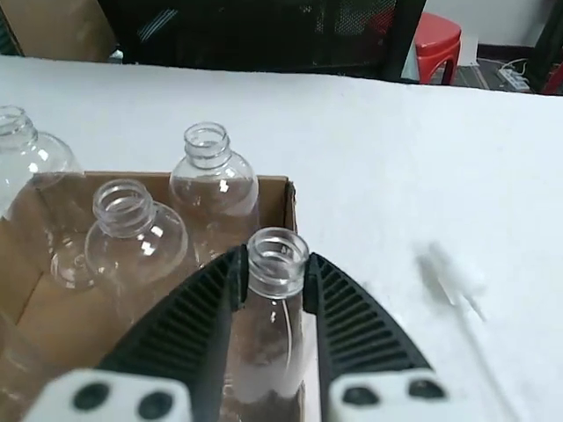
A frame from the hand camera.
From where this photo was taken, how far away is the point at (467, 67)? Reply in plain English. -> It's about 204.6 centimeters away.
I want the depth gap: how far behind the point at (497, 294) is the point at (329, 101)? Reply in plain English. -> Roughly 16.4 centimeters.
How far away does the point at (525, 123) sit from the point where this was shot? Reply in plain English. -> About 41.1 centimeters.
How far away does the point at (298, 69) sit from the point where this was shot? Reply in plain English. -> It's 63.5 centimeters away.
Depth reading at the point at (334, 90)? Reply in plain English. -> Approximately 44.2 centimeters.
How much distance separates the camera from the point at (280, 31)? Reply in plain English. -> Estimated at 58.8 centimeters.
